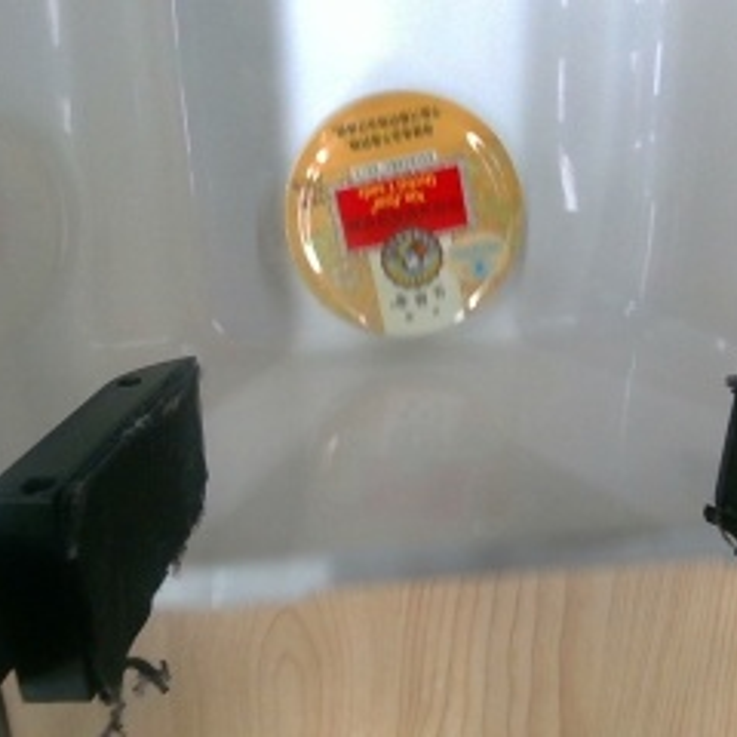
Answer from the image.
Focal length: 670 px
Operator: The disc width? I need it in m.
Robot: 0.073 m
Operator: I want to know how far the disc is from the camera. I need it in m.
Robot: 0.203 m
